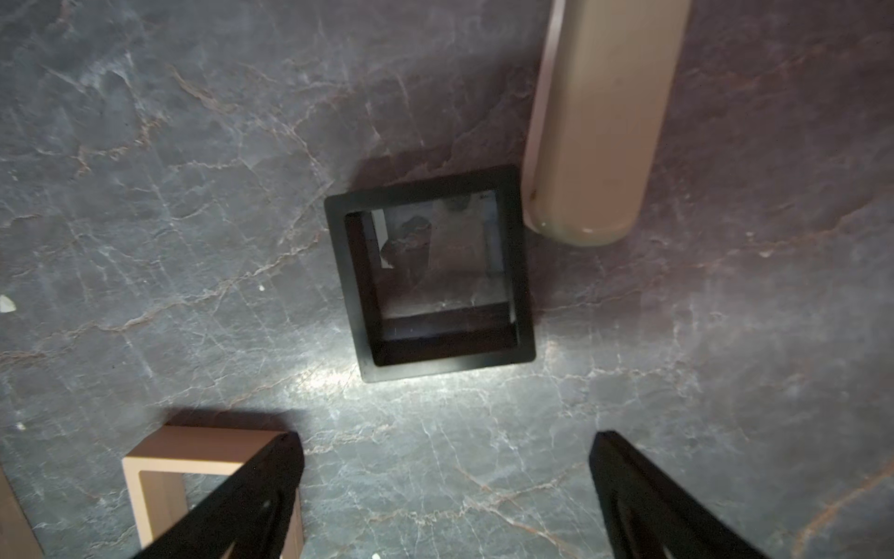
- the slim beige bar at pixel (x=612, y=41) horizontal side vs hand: Right
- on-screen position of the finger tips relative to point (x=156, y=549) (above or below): Above
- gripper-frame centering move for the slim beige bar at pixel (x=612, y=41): Right by 4 centimetres, then up by 10 centimetres
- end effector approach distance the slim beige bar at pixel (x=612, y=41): 3 centimetres
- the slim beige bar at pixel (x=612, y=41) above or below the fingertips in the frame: Above
